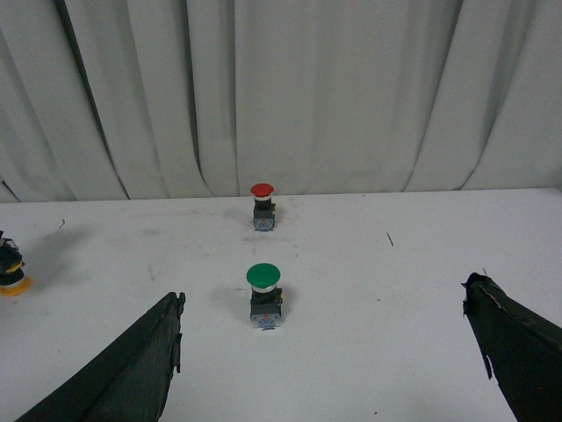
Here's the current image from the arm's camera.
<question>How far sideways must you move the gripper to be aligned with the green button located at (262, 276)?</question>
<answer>1.2 in to the left or so.</answer>
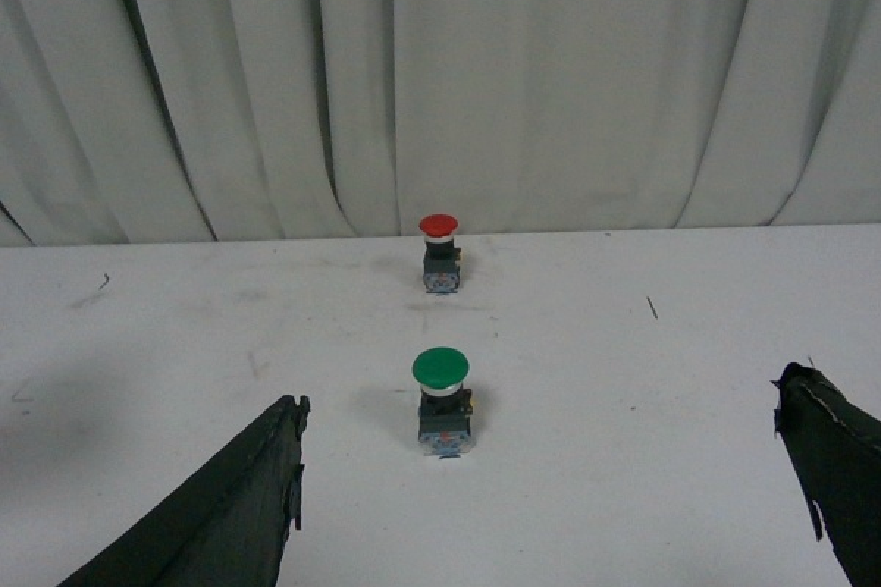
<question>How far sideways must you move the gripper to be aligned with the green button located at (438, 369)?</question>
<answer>1.2 in to the left or so.</answer>
